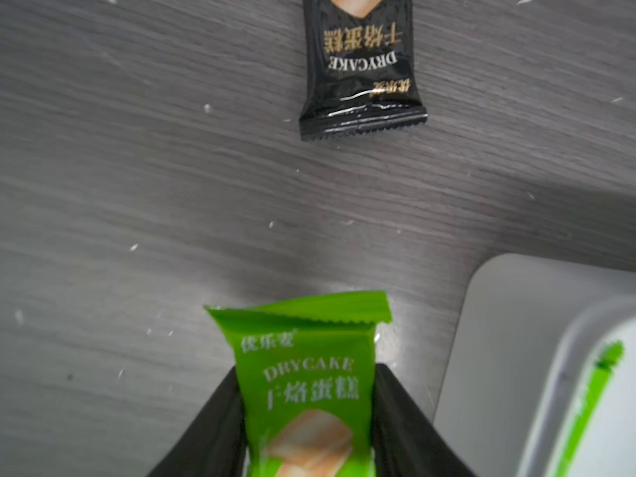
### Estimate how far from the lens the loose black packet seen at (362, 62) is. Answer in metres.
Approx. 0.109 m

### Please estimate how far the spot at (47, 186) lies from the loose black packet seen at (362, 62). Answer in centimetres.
Approx. 15.1 cm

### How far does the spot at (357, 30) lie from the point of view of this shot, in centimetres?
Approx. 10.7 cm

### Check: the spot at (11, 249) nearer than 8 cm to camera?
Nope

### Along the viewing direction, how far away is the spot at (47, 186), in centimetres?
Approx. 11.6 cm

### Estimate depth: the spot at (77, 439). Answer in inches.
Approx. 5.5 in

